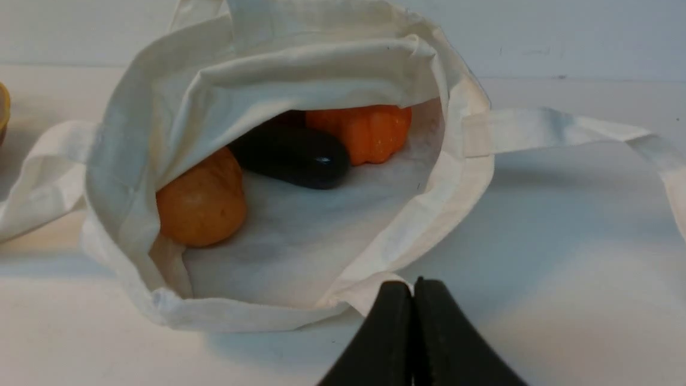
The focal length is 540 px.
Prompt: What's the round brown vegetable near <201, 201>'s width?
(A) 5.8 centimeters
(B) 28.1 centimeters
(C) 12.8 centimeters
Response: A

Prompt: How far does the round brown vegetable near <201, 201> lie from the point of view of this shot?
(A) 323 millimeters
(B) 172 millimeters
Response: A

